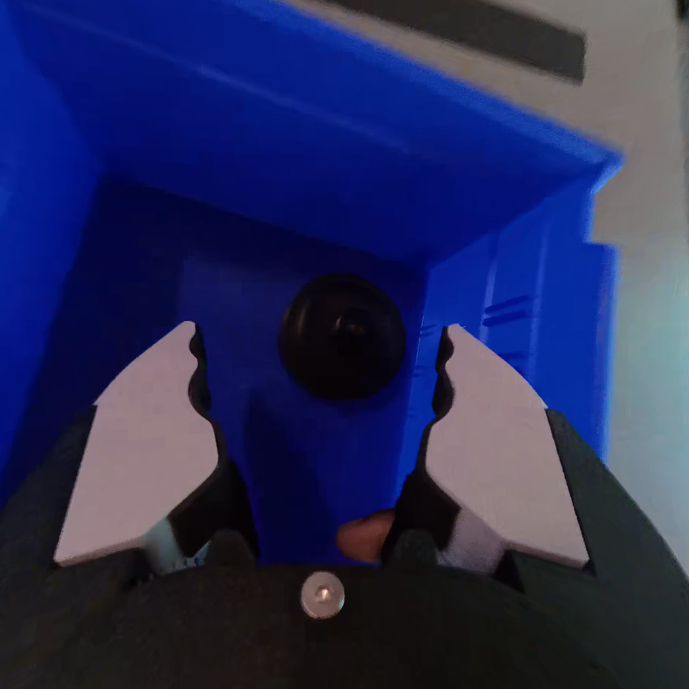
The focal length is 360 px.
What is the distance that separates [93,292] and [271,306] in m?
0.086

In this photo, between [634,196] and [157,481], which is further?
[634,196]

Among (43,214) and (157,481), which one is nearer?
(157,481)

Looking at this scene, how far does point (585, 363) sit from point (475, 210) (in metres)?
0.081

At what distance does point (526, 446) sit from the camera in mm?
81

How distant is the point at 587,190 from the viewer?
0.456 ft

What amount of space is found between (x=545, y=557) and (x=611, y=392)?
240 mm

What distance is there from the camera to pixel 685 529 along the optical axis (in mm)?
256

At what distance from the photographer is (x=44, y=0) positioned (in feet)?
0.336

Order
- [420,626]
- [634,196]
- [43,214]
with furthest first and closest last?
[634,196] → [43,214] → [420,626]

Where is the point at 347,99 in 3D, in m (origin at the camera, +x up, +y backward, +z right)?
(0.083, -0.124, 0.000)

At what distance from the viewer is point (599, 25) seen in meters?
0.300

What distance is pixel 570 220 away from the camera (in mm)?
143

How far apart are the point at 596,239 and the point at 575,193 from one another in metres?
0.156

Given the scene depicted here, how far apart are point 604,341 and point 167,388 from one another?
0.437 feet

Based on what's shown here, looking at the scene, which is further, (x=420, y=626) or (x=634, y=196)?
(x=634, y=196)

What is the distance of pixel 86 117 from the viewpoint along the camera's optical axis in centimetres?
14.3

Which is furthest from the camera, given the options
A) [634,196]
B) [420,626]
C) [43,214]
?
[634,196]

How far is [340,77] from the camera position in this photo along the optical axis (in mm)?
116

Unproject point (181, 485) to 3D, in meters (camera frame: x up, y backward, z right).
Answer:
(-0.027, -0.067, -0.032)

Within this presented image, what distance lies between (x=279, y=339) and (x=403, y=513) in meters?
0.100

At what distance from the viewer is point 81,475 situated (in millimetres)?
67

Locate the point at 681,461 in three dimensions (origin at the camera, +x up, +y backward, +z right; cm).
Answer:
(-8.0, -26.4, 22.6)
